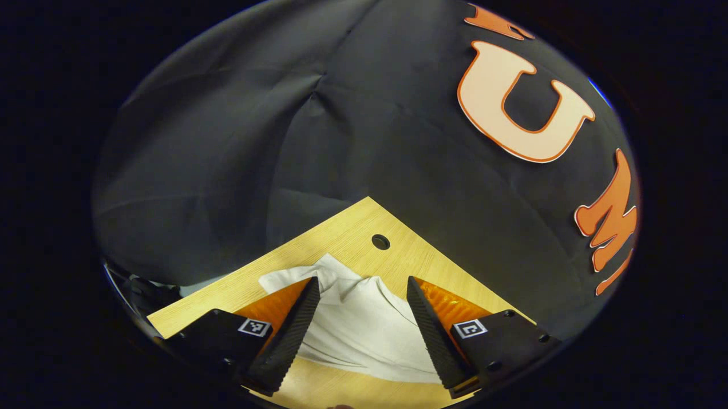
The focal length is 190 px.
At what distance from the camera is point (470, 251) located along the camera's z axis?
0.41 metres

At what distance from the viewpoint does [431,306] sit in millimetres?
92

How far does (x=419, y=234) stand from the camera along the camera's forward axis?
48.6 centimetres

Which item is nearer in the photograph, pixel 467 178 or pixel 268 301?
pixel 268 301

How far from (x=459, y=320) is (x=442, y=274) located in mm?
399

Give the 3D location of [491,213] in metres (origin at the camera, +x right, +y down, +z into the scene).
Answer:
(0.288, 0.021, 0.340)

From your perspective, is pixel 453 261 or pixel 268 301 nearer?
pixel 268 301

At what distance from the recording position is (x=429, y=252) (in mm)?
462

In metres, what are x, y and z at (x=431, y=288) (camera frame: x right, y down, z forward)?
(0.050, 0.070, 0.115)

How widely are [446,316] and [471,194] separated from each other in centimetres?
35.0

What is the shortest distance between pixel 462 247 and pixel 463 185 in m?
0.19

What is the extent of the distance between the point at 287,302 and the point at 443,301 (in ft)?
0.33

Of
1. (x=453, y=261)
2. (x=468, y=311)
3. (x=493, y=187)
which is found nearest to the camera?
(x=468, y=311)

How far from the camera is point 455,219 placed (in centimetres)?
40.3

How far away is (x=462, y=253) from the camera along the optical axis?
427mm

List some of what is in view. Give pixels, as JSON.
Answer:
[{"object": "trousers", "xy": [364, 324]}]

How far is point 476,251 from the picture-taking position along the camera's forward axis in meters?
0.40

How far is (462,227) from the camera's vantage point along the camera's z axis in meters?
0.40
